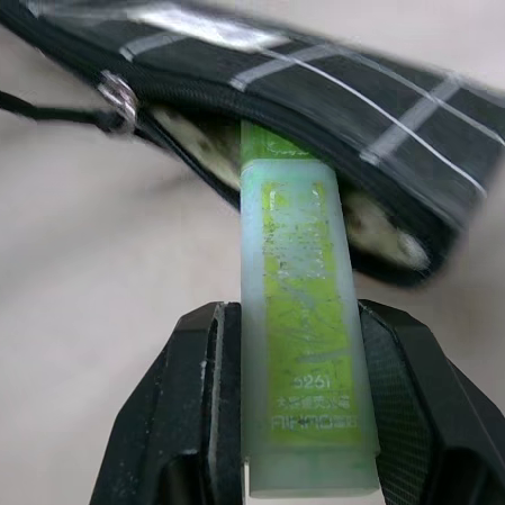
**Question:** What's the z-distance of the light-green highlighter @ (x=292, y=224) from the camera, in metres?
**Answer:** 0.104 m.

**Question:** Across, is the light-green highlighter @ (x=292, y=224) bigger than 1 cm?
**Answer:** Yes

